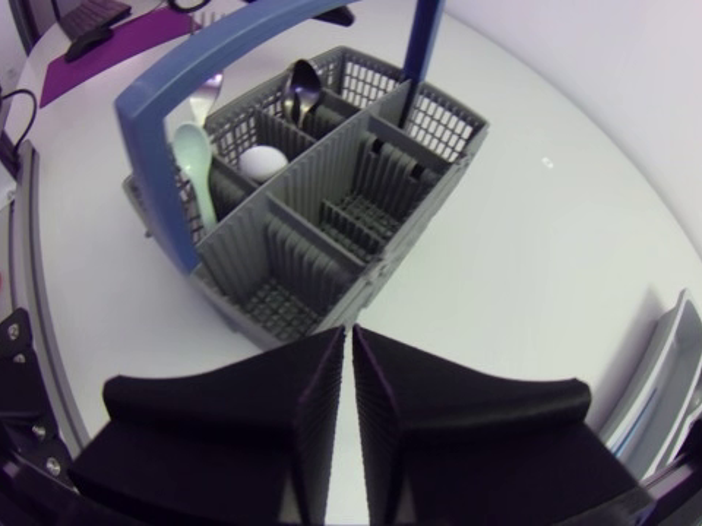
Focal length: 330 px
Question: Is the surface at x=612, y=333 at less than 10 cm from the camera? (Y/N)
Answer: N

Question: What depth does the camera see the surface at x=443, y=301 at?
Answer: 28.5 cm

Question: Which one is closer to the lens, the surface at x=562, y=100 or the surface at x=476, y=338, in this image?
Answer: The surface at x=476, y=338

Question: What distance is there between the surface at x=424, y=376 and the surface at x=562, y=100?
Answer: 68.5 cm

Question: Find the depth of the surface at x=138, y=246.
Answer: 27.0 cm

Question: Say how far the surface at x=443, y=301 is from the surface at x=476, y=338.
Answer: 4.4 cm

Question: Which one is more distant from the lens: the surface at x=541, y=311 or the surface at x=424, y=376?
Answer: The surface at x=541, y=311

